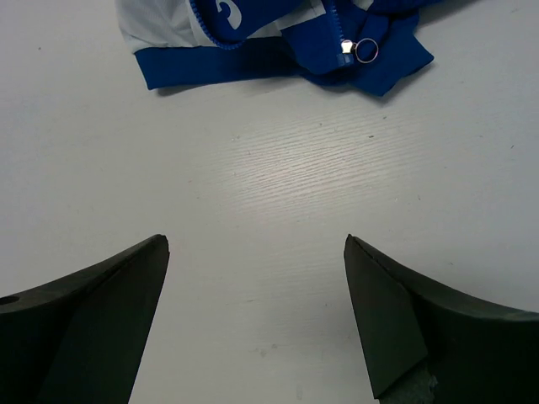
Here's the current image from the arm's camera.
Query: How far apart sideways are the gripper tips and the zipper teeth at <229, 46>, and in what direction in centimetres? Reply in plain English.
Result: For the fingers to line up with the zipper teeth at <229, 46>, the hand should shift 3.0 cm to the left.
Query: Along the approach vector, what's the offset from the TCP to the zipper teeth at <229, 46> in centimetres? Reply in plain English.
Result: The approach depth from the fingertips to the zipper teeth at <229, 46> is about 20.9 cm.
